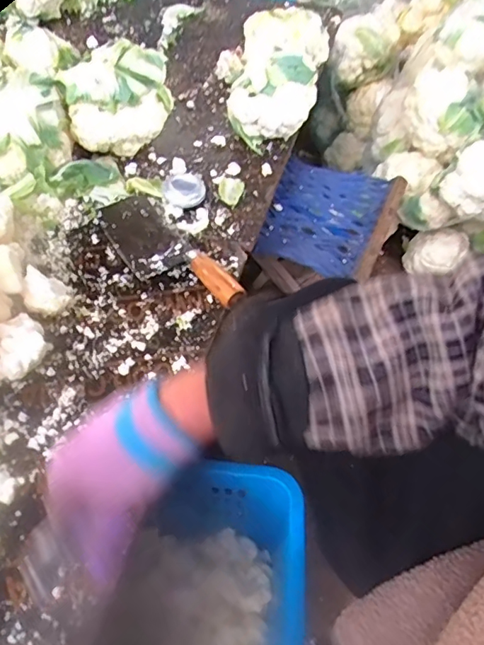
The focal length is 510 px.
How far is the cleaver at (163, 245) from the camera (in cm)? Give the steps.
Edges: (110, 204), (224, 307)
True size ≈ 20.1 cm
Apparent size = √((224 - 110)² + (307 - 204)²) = 154 px
Depth = focal length · true size / apparent size = 510 · 20.1 / 154 = 66.6 cm
